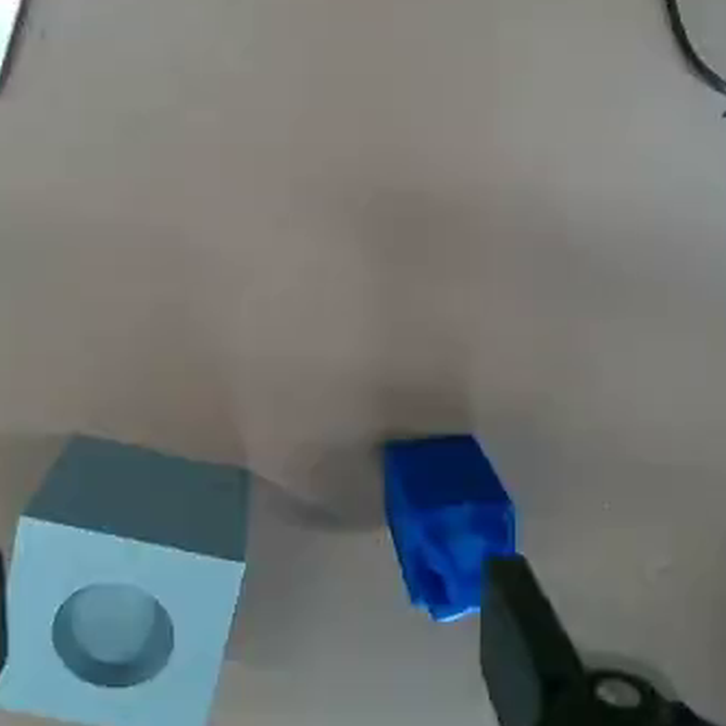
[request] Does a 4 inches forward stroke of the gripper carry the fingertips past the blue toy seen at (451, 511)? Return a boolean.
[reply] false
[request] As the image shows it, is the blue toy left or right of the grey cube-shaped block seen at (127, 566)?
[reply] right
